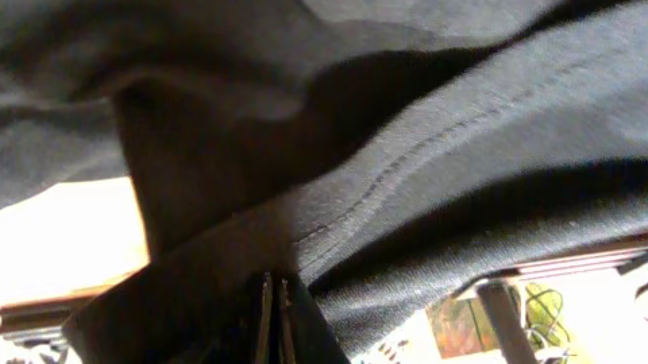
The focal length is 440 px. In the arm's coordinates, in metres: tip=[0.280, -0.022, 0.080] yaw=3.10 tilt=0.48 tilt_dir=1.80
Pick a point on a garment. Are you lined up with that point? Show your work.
Garment: pixel (397, 72)
Spot straight below the gripper: (242, 56)
Offset right in the image ≈ 0.052 m
Offset up in the image ≈ -0.010 m
Image right, in the arm's axes = (cos(yaw), sin(yaw)) = (cos(3.10), sin(3.10)) = (-0.999, 0.042)
Image up, in the arm's axes = (-sin(yaw), cos(yaw)) = (-0.042, -0.999)
Move = offset right × image right + offset up × image up = 0.052 × (-0.999, 0.042) + (-0.010) × (-0.042, -0.999) = (-0.052, 0.012) m
New position = tip + move = (0.280, -0.022) + (-0.052, 0.012) = (0.228, -0.010) m
Length of the move = √((-0.052)² + 0.012²) = 0.053 m
Lined up (within 0.02 m)? 0.053 ≥ 0.02, so no
